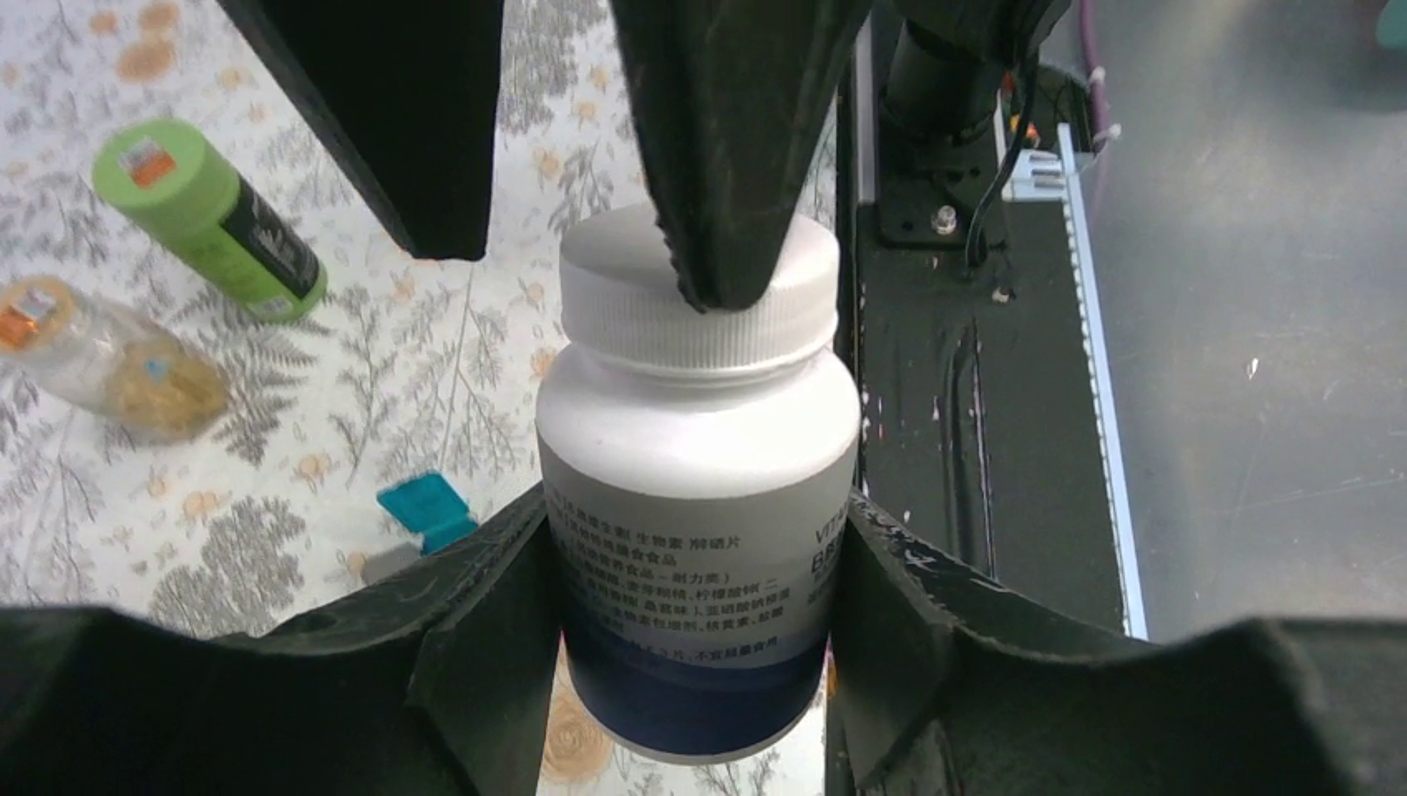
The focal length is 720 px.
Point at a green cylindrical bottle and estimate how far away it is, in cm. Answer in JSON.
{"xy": [168, 181], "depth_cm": 30.9}
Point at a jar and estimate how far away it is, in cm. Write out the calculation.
Position in the image: (95, 352)
Endpoints: (83, 408), (132, 311)
Apparent size = √((132 - 83)² + (408 - 311)²) = 109 px
Physical size ≈ 5.1 cm
Distance from the camera = focal length × physical size / apparent size = 720 × 5.1 / 109 = 33.7 cm
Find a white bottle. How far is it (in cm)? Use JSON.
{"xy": [696, 402], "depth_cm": 9.4}
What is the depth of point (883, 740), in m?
0.10
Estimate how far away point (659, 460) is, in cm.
9.3
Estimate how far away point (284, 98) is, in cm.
46.6
